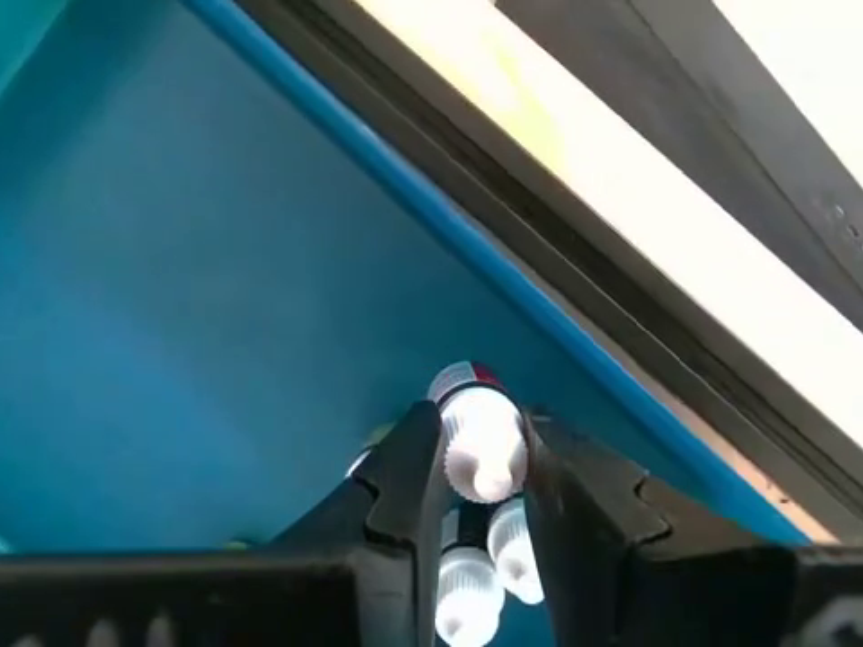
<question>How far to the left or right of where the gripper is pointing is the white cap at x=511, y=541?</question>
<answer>Right: 0.5 cm.</answer>
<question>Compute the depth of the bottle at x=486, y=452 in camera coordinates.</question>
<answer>Approximately 9.3 cm.</answer>
